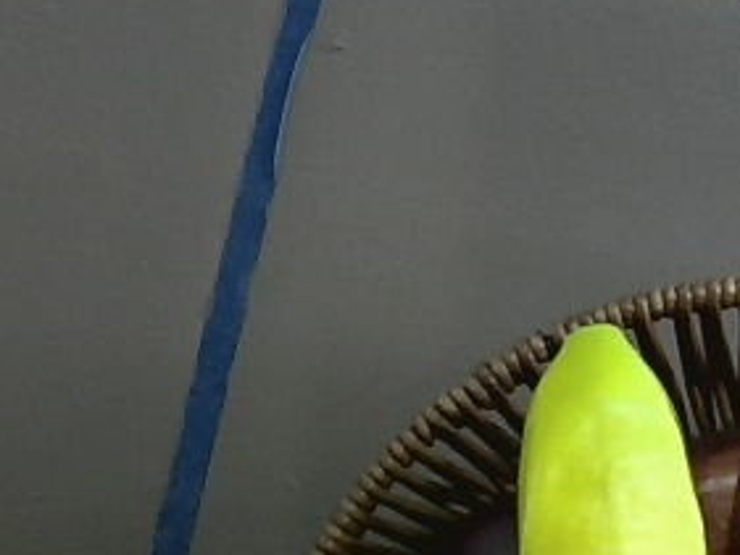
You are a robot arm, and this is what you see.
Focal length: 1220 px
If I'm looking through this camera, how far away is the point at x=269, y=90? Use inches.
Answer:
13.4 in
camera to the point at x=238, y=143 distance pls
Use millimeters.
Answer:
339 mm
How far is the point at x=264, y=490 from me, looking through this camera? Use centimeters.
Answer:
31.9 cm
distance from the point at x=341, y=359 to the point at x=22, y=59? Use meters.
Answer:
0.124 m
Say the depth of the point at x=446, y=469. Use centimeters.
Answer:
26.9 cm
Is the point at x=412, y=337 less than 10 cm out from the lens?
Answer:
no
